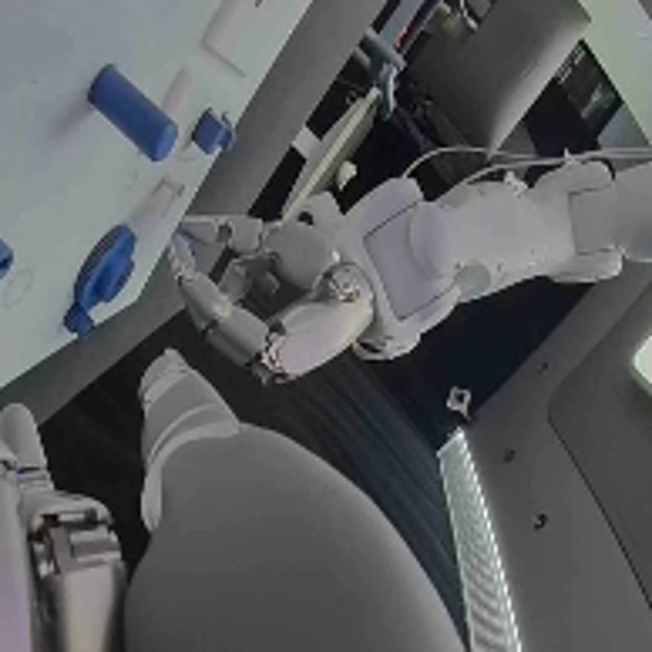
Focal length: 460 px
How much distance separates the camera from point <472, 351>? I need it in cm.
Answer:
It's roughly 322.4 centimeters from the lens.
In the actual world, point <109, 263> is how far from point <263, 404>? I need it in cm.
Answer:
Best guess: 134.2 centimeters.
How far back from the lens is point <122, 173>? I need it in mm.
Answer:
Depth: 252 millimeters.
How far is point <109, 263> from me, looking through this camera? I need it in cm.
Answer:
29.5 centimeters or so.
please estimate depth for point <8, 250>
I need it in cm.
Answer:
Depth: 14.3 centimeters.
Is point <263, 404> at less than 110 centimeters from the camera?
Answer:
nope
